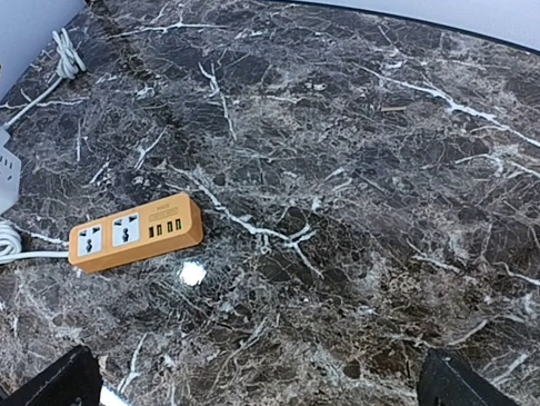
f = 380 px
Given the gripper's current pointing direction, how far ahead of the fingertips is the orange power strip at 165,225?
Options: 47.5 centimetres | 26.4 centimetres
26.4 centimetres
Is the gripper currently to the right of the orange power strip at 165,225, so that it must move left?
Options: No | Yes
Yes
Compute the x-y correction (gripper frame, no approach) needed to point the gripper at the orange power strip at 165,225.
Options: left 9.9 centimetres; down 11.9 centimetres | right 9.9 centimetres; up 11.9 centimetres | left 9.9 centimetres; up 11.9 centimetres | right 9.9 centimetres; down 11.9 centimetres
left 9.9 centimetres; down 11.9 centimetres
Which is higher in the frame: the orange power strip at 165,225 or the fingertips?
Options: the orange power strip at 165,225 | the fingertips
the orange power strip at 165,225
